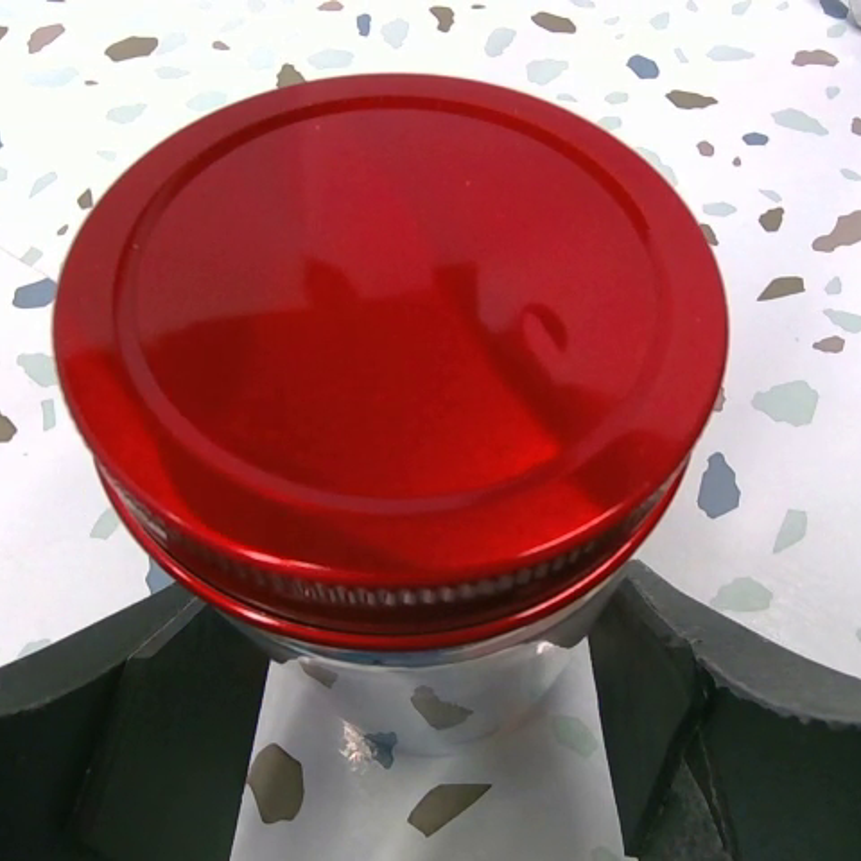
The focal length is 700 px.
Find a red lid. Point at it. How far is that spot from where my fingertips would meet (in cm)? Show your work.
Where the fingertips would meet: at (432, 551), depth: about 14.8 cm
Red lid: at (393, 323), depth: about 6.3 cm
Ahead = object depth - fingertip depth = 6.3 - 14.8 = -8.5 cm
Right of the fingertips: about 0.1 cm
Down from the fingertips: about -3.5 cm
Total distance = sqrt(ahead^2 + right^2 + down^2) = sqrt((-8.5)^2 + 0.1^2 + (-3.5)^2) = 9.2 cm
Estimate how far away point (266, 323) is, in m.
0.06
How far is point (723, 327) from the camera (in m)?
0.06
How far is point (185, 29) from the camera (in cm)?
28.9
